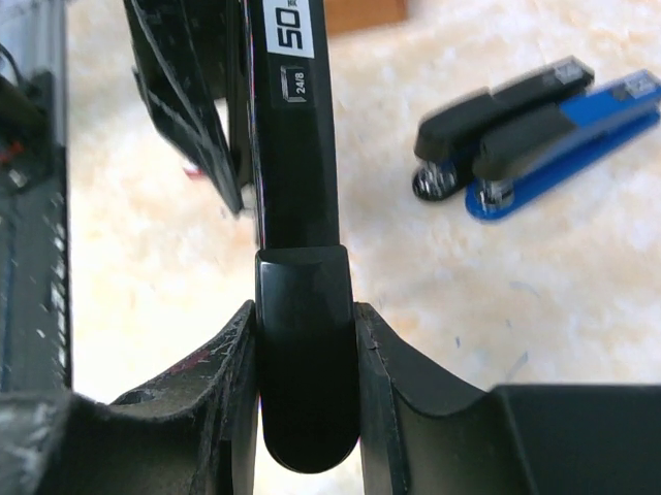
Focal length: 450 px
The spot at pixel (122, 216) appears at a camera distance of 442 mm.
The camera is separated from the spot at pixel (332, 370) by 123 mm.
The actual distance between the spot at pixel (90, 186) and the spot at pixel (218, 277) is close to 212 mm.
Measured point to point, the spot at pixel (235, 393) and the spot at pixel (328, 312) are 39 mm apart.
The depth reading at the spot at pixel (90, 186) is 476 mm.
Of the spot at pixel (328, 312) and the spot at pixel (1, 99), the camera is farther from the spot at pixel (1, 99).
